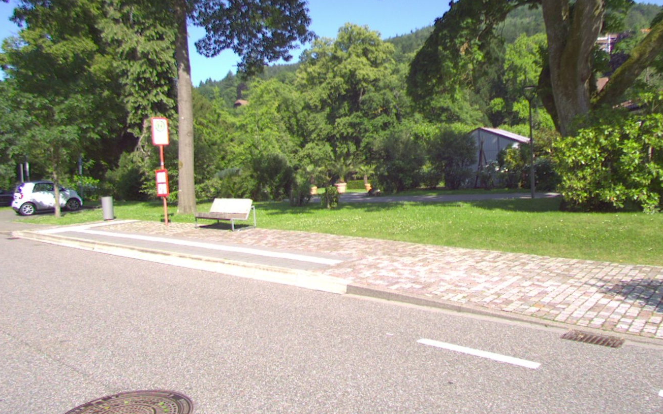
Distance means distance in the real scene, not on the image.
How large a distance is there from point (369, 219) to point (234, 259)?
5101 mm

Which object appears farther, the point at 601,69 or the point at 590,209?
the point at 601,69

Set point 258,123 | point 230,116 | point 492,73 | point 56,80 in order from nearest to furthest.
1. point 492,73
2. point 56,80
3. point 258,123
4. point 230,116

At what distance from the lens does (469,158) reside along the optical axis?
2744 cm

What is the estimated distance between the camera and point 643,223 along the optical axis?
8909 mm

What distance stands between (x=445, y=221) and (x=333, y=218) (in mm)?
3710

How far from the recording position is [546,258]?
801 cm

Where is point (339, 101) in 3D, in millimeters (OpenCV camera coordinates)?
(1203, -15387, 75178)

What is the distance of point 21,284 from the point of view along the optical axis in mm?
8431

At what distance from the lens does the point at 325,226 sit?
1268cm

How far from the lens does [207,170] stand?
887 inches

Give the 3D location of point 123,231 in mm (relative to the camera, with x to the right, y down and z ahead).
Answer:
(-5808, 654, 14513)

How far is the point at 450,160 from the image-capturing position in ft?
90.2

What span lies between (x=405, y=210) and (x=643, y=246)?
7.59m

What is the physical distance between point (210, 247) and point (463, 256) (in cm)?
524

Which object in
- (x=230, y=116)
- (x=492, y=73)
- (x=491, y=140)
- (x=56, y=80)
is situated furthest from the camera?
(x=230, y=116)

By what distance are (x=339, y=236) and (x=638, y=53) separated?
8.44 metres

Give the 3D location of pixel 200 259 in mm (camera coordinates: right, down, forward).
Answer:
(-2369, 917, 9373)

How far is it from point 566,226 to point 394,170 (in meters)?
19.6

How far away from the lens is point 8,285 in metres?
8.35

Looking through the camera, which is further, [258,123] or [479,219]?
[258,123]

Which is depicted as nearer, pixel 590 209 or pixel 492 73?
pixel 590 209

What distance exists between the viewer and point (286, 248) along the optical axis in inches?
391
